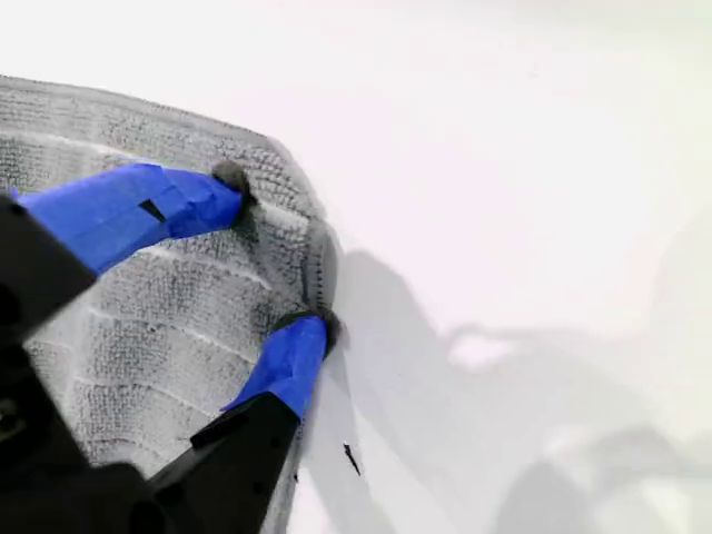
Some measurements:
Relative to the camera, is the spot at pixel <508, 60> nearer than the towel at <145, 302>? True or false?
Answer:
True.
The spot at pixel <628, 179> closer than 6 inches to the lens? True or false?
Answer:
True.
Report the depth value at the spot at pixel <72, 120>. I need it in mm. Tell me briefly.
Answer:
The distance between the lens and the spot at pixel <72, 120> is 166 millimeters.
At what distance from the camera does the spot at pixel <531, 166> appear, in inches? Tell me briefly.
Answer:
Measured from the camera, the spot at pixel <531, 166> is 4.5 inches away.
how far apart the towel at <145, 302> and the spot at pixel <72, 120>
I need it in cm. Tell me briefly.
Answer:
The distance of the towel at <145, 302> from the spot at pixel <72, 120> is about 6.4 centimeters.
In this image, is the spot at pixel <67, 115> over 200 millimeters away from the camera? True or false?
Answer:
False.
